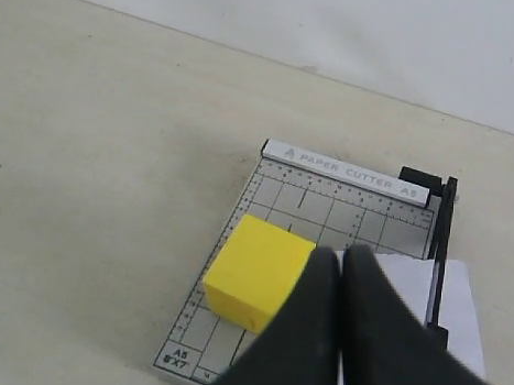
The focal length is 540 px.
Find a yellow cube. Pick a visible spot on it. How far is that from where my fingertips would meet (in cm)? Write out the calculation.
Where the fingertips would meet: at (338, 286), depth ≈ 12.1 cm
Yellow cube: at (253, 273), depth ≈ 39.0 cm
Ahead = object depth − fingertip depth = 39.0 − 12.1 = 26.9 cm
Right of the fingertips ≈ -6.0 cm
Down from the fingertips ≈ 6.7 cm
Straight-line distance = √(ahead² + right² + down²) = √(26.9² + (-6.0)² + 6.7²) = 28.4 cm
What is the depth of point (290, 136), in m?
0.591
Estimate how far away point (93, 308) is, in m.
0.465
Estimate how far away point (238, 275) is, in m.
0.388
